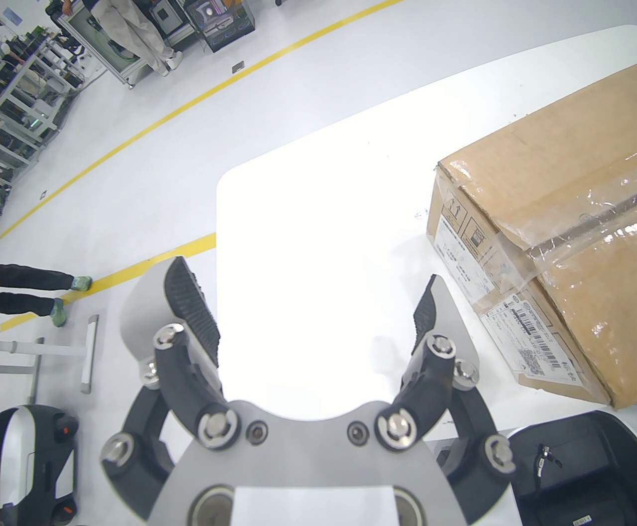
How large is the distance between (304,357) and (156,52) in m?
3.378

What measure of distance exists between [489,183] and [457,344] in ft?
0.634

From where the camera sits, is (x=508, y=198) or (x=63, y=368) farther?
(x=63, y=368)

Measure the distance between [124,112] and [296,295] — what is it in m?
3.286

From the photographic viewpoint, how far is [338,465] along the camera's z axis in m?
0.054

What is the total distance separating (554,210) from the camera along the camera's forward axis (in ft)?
0.601

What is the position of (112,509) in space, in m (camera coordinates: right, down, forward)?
(-0.979, 1.213, 1.023)

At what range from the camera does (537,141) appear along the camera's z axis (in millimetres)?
206

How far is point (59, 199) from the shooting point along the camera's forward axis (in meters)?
2.279

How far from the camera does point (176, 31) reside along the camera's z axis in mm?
2257

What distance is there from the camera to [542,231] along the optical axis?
0.182 meters

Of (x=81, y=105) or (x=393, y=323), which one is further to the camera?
(x=81, y=105)

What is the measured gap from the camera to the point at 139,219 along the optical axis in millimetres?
1692

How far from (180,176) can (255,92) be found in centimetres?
83.6

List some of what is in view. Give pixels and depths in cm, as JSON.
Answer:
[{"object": "box", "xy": [562, 199], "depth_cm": 18.4}]

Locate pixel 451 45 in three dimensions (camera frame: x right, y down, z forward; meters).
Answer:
(0.829, -1.287, 1.282)

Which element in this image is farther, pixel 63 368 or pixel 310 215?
pixel 63 368

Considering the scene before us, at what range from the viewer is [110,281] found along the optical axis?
5.177 feet
